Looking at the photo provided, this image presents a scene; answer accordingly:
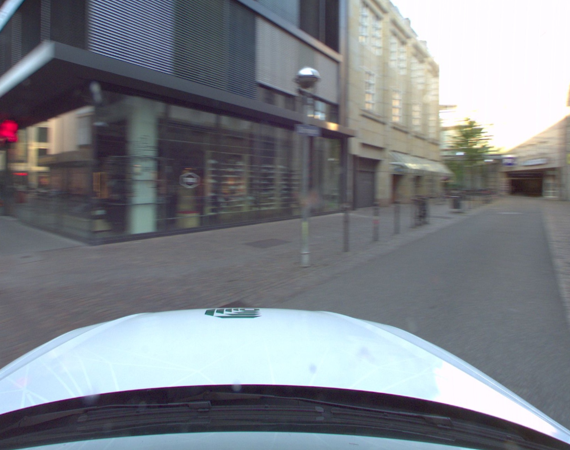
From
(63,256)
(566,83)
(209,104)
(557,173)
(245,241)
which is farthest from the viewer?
(557,173)

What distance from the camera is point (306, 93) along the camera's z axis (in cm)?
635

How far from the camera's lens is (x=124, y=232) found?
7904 mm

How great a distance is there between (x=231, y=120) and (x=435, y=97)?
29303 millimetres

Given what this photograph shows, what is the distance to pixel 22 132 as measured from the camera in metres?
9.97

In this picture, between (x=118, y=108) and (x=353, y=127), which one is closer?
(x=118, y=108)

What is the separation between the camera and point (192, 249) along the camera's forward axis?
7164 mm

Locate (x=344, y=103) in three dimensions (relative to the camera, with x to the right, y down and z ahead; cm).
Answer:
(285, -601, 1676)

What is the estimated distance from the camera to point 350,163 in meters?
18.0

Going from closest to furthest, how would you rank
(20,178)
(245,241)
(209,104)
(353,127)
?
(245,241) < (209,104) < (20,178) < (353,127)

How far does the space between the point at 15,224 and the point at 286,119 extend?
10.2 meters

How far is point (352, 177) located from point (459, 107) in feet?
123

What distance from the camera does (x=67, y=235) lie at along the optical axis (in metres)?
8.07

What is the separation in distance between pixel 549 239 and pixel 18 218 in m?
16.5

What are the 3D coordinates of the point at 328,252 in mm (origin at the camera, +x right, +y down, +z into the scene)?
(874, 567, 7809)

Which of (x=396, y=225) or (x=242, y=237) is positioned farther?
(x=396, y=225)

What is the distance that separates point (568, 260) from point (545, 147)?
4005 centimetres

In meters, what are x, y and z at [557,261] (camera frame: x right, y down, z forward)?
(5.06, 0.60, 7.54)

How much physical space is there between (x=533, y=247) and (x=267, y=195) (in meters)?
7.64

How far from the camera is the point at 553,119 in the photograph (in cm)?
3772

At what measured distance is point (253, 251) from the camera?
7343mm

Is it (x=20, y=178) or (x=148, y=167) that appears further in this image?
(x=20, y=178)

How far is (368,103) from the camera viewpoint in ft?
69.7
